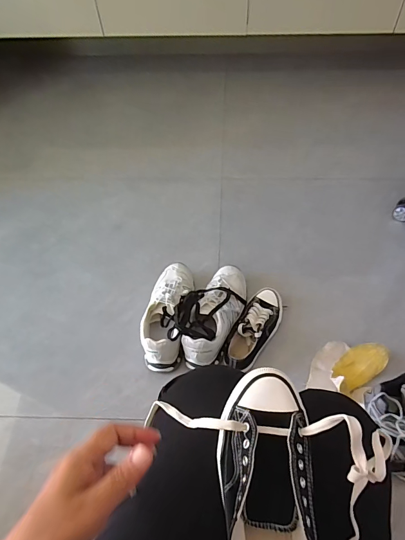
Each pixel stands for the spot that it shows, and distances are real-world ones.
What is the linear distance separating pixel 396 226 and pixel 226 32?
0.940 metres

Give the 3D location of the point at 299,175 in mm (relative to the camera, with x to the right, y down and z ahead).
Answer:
(324, -299, 1258)

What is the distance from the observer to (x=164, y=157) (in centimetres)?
135.2

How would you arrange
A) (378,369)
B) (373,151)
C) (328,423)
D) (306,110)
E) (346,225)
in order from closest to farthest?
(328,423) → (378,369) → (346,225) → (373,151) → (306,110)

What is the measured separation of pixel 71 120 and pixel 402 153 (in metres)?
1.241

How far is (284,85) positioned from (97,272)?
46.19 inches

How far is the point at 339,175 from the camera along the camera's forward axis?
4.059 feet

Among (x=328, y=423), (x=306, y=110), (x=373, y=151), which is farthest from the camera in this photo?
(x=306, y=110)

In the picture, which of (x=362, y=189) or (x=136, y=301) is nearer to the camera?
(x=136, y=301)

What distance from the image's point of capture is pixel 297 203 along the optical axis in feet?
3.816

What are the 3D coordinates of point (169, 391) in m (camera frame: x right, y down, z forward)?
(-0.040, 0.152, 0.431)

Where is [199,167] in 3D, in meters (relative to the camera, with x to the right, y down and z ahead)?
(-0.008, -0.338, 1.323)

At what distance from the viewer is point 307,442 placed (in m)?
0.331

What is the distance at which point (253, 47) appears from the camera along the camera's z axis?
1.651 metres

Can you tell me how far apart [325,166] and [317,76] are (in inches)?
23.11

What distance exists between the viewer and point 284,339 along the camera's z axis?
0.868m

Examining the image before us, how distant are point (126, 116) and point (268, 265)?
3.233 feet

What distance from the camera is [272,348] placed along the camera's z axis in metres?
0.847

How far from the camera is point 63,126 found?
156.3cm

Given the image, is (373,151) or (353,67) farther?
(353,67)

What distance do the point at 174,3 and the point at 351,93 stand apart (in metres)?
0.741

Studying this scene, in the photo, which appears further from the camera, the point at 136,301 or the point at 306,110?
the point at 306,110

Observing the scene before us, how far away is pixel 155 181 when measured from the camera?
1.267 metres
